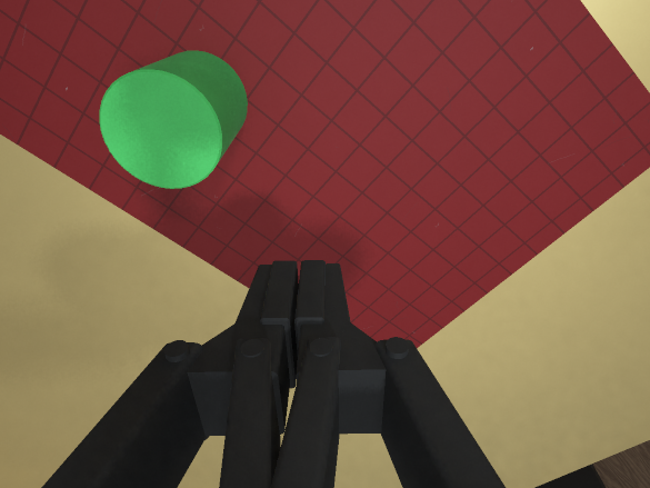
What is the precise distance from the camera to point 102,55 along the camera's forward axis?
0.654 ft

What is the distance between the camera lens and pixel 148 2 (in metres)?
0.188

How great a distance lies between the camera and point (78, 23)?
0.193 m

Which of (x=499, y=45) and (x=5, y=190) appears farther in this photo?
(x=5, y=190)

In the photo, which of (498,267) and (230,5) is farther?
(498,267)

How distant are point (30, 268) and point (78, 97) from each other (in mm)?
120

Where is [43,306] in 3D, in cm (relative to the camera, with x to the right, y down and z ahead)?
(-18.5, 4.1, 28.1)

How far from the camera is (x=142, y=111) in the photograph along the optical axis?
0.509 ft

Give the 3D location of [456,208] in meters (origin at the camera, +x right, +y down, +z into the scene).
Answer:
(0.075, -0.020, 0.238)

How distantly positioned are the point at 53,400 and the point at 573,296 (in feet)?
1.272

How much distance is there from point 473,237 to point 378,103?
0.099 m

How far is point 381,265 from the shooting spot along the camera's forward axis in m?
0.259

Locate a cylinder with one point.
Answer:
(173,118)

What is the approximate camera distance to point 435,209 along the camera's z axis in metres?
0.239

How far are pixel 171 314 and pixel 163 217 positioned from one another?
7.5 centimetres

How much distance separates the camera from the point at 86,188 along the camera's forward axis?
23.7 cm

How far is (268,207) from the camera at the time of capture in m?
0.239
